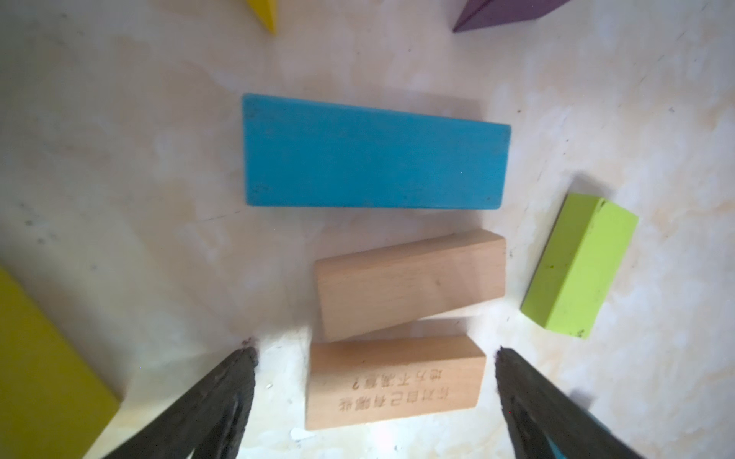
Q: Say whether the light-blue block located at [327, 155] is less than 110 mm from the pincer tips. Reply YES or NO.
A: YES
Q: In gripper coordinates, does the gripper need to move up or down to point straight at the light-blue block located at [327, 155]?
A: up
